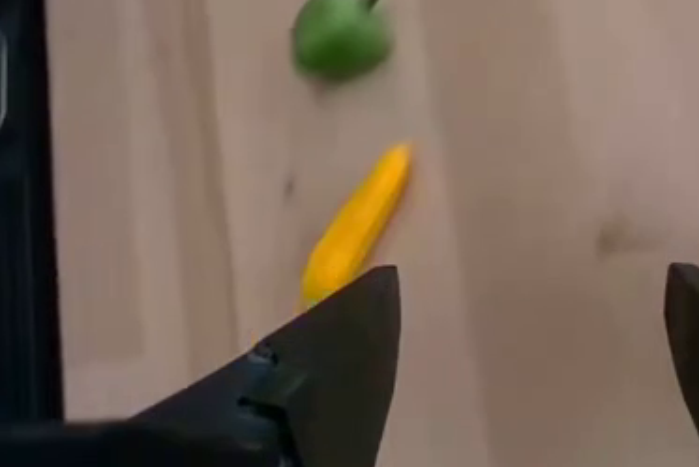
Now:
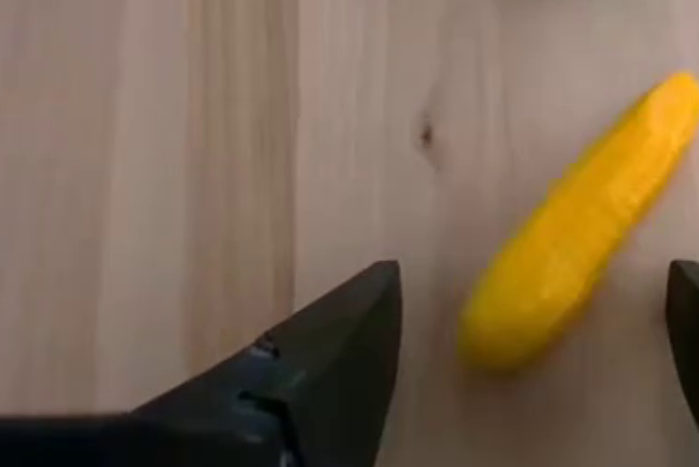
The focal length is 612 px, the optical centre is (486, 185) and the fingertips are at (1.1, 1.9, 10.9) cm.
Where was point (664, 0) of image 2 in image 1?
[395, 100]
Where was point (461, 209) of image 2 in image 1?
[309, 225]
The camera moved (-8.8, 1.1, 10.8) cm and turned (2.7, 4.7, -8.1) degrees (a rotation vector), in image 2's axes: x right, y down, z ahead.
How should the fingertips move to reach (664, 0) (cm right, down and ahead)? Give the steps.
In image 1: (395, 100)
Lens distortion: small
Corrected for the turn = (395, 100) rotated by (-2.7, -4.7, 8.1) degrees = (355, 112)
Parallax in x = 355 - 664 = -309 px
Pixels from centre = 355 - 486 = -131 px
Depth = (focal length · move right - pixels from centre · move ahead) / parallax = (612 · (-8.8) - (-131) · 10.8) / (-309) = (-5385.6 - (-1414.8)) / (-309) = -3970.8 / (-309) = 12.9 cm
Right of the camera = (x - centre x) · depth / focal length = (664 - 486) · 12.9 / 612 = 3.8 cm
Down from the camera = (y - centre y) · depth / focal length = (0 - 185) · 12.9 / 612 = -3.9 cm
From the fingertips = (right, down, depth) - fingertips = (3.8, -3.9, 12.9) - (1.1, 1.9, 10.9) = (2.7, -5.8, 2.0) cm
Between the fingers? no
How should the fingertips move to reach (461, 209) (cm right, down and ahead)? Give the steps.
In image 1: (309, 225)
Lens distortion: small
Corrected for the turn = (309, 225) rotated by (-2.7, -4.7, 8.1) degrees = (246, 226)
Parallax in x = 246 - 461 = -215 px
Pixels from centre = 246 - 486 = -240 px
Depth = (focal length · move right - pixels from centre · move ahead) / parallax = (612 · (-8.8) - (-240) · 10.8) / (-215) = (-5385.6 - (-2592)) / (-215) = -2793.6 / (-215) = 13.0 cm
Right of the camera = (x - centre x) · depth / focal length = (461 - 486) · 13.0 / 612 = -0.5 cm
Down from the camera = (y - centre y) · depth / focal length = (209 - 185) · 13.0 / 612 = 0.5 cm
From the fingertips = (right, down, depth) - fingertips = (-0.5, 0.5, 13.0) - (1.1, 1.9, 10.9) = (-1.6, -1.4, 2.1) cm
Between the fingers? no
